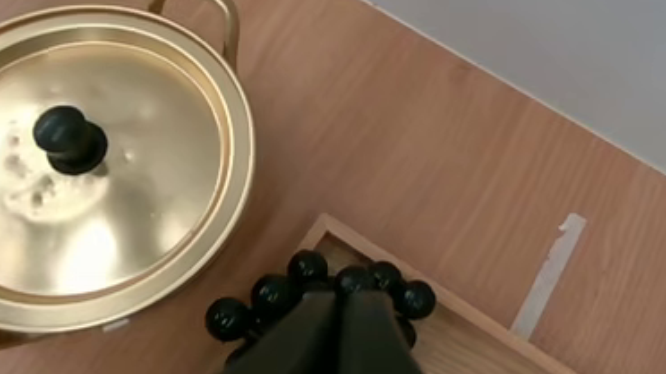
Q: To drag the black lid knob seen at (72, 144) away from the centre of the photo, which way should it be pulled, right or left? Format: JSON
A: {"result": "left"}
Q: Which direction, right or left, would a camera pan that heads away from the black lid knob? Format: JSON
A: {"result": "right"}
